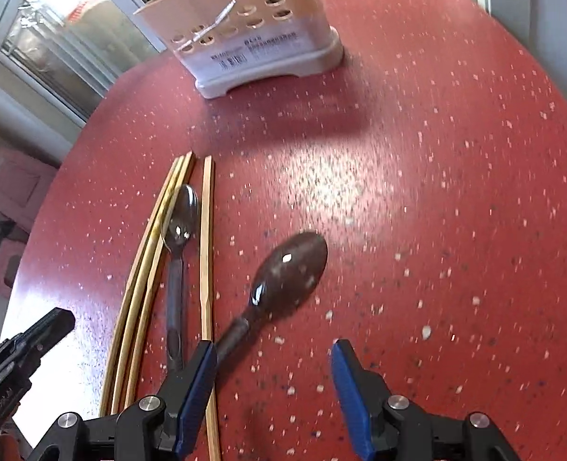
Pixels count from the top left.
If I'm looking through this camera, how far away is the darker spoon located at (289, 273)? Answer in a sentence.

The darker spoon located at (289, 273) has a depth from the camera of 137 millimeters.

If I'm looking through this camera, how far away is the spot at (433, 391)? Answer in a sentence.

The spot at (433, 391) has a depth from the camera of 90 millimeters.

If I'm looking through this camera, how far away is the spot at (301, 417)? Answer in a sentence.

The spot at (301, 417) has a depth from the camera of 103 millimeters.

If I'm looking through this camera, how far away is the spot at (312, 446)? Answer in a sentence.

The spot at (312, 446) has a depth from the camera of 95 millimeters.

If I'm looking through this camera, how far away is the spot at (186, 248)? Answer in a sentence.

The spot at (186, 248) has a depth from the camera of 173 millimeters.

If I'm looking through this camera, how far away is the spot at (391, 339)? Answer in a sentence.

The spot at (391, 339) has a depth from the camera of 107 millimeters.

